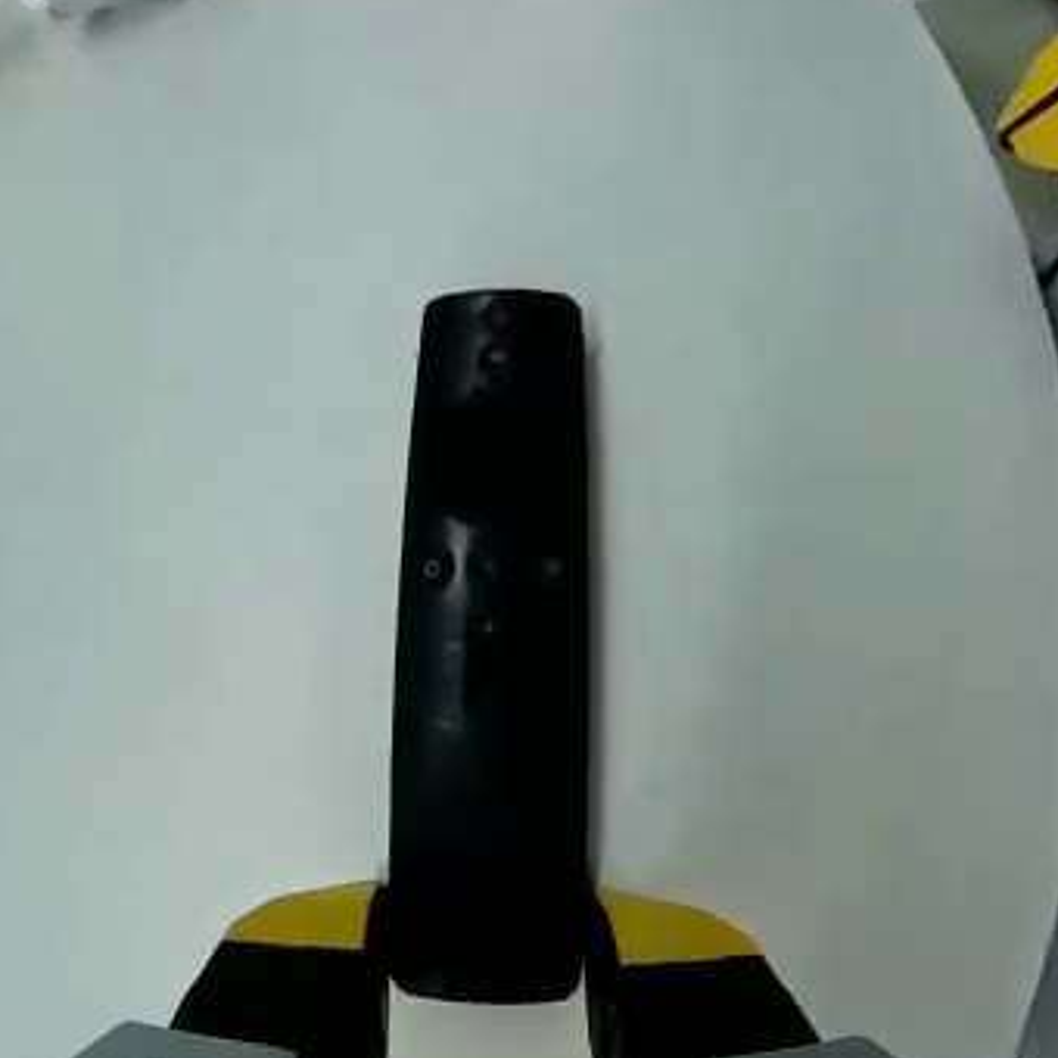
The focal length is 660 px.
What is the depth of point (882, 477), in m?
0.143
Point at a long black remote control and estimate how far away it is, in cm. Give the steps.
Position in the image: (490, 723)
Endpoints: (396, 645), (589, 645)
Span in the image = 589 − 396 = 193 px
Physical span ≈ 3.5 cm
Distance from the camera = focal length × physical span / span in the image = 660 × 3.5 / 193 = 12.0 cm
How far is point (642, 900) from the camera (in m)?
0.095
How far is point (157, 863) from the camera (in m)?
0.125
